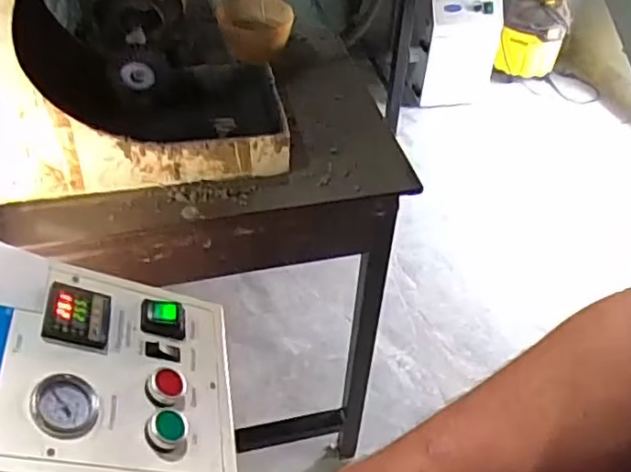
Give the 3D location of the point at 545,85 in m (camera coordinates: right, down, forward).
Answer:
(0.875, -0.575, 2.329)

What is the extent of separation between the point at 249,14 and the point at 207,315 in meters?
0.606

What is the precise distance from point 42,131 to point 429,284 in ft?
3.988

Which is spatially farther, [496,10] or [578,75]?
[578,75]

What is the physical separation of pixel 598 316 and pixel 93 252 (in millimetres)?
582

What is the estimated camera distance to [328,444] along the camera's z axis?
1.320m

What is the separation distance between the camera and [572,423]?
0.346m

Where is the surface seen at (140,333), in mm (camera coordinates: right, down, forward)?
(-144, 80, 516)

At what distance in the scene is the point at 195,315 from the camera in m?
0.566

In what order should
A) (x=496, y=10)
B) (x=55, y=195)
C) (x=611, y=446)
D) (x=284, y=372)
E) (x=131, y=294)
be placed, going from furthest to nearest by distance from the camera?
(x=496, y=10), (x=284, y=372), (x=55, y=195), (x=131, y=294), (x=611, y=446)

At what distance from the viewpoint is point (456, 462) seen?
0.362 metres

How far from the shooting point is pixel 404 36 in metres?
1.993

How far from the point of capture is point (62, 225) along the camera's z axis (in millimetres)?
727

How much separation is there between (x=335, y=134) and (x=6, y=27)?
43.0 centimetres

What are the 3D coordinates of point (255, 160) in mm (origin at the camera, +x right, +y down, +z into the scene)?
(-77, -96, 781)

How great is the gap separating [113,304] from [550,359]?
34.5 cm

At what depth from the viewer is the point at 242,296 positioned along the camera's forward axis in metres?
1.617

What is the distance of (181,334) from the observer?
535 millimetres

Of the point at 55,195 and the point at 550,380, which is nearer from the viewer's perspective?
the point at 550,380

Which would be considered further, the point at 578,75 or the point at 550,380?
the point at 578,75

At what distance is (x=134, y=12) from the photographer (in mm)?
816

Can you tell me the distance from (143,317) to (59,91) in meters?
0.474

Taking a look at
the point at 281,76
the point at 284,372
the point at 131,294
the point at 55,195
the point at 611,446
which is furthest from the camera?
the point at 284,372
